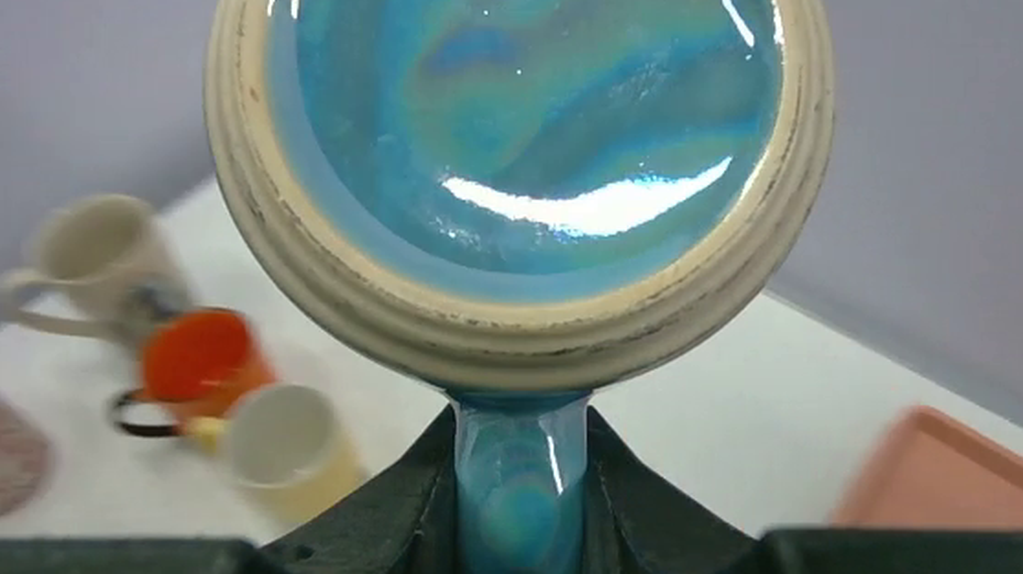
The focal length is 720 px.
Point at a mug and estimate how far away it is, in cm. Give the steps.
Location: (101, 250)
Endpoints: (55, 214), (117, 341)
Span in pixels = sqrt((117 - 55)^2 + (341 - 214)^2) = 141 px
Actual span: about 11.2 cm
Depth = focal length * actual span / span in pixels = 720 * 11.2 / 141 = 57.2 cm
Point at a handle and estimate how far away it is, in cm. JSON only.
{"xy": [15, 281], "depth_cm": 55.5}
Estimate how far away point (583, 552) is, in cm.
10.9
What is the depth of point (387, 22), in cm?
9.4
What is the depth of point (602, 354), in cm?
8.6
